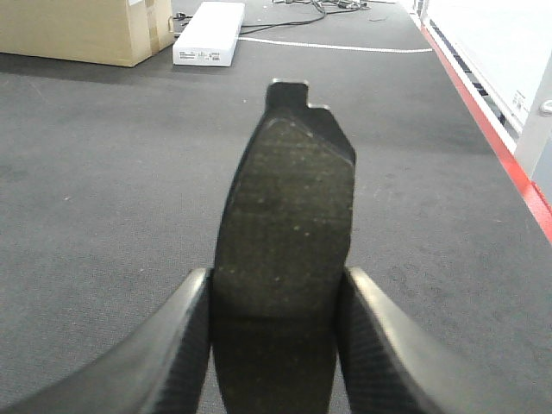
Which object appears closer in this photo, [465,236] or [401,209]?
[465,236]

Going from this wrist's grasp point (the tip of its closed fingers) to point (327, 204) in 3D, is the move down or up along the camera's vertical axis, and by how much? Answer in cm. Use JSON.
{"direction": "up", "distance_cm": 2.7}

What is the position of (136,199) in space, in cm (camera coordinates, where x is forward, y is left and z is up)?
(56.2, 18.3, -0.9)

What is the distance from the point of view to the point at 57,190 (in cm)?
57.5

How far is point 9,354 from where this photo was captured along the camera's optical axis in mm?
364

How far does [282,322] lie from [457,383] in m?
0.061

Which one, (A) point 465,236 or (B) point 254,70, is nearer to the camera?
(A) point 465,236

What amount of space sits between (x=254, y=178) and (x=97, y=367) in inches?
2.35

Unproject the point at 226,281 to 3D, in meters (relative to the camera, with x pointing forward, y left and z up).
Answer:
(0.118, 0.014, -0.025)

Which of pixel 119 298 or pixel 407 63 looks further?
pixel 407 63

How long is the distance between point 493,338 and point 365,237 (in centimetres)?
17.0

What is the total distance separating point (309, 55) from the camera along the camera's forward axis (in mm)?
1155

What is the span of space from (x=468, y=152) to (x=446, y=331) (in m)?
0.403

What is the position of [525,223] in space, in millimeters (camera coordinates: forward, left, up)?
(548, -318, -39)

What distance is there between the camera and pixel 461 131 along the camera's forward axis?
2.558 ft

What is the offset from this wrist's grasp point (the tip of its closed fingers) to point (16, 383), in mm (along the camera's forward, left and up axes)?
(222, 208, -123)

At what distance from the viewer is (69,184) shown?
0.588m

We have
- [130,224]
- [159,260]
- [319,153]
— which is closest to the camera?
[319,153]

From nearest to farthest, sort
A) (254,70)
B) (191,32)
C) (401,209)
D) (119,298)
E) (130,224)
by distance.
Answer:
(119,298) → (130,224) → (401,209) → (254,70) → (191,32)

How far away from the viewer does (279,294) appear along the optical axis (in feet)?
0.388

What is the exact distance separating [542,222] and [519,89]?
321 millimetres

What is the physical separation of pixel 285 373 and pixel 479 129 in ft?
2.549

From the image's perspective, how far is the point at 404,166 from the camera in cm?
66.6

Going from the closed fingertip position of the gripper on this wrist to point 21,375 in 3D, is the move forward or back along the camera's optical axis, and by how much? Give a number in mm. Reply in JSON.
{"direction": "forward", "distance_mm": 228}

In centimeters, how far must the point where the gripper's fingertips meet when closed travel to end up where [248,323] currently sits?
1.0

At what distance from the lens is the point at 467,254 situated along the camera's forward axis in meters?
0.494

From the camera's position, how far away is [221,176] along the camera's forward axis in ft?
2.034
